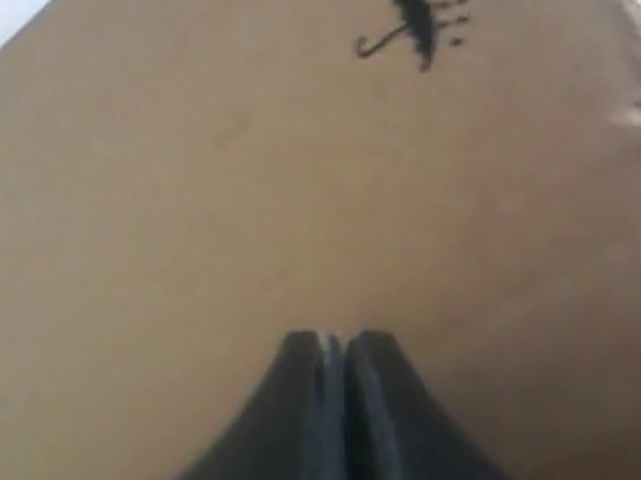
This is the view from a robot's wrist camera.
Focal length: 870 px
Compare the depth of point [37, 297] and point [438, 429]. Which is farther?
Point [37, 297]
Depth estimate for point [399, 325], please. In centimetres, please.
Approx. 13.1 centimetres
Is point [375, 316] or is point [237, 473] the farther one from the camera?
Point [375, 316]
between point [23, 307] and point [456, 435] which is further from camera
Point [23, 307]
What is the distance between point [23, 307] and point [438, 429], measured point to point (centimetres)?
Approx. 12.2 centimetres
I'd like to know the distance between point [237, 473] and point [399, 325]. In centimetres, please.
Approx. 5.6 centimetres
